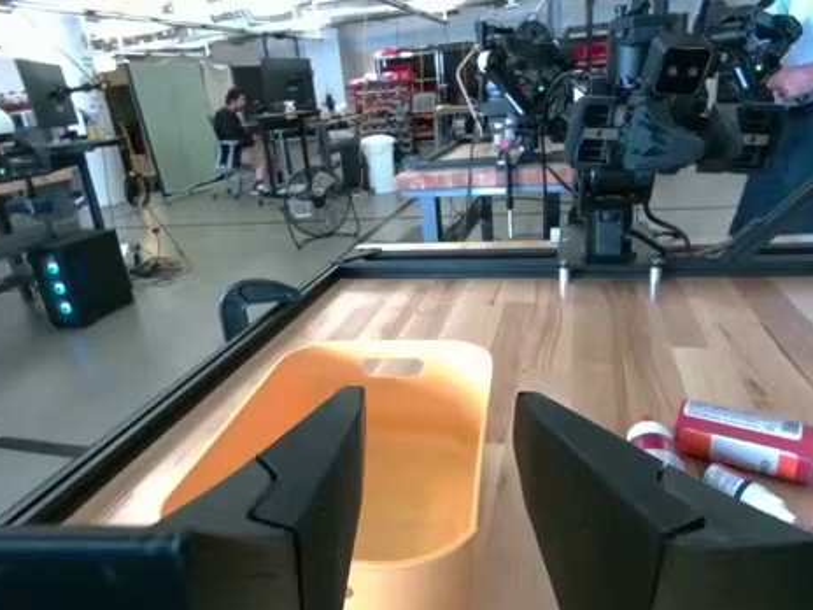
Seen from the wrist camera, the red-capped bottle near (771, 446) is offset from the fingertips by 21.2 cm to the right.
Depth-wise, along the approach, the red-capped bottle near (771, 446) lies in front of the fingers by 19.7 cm.
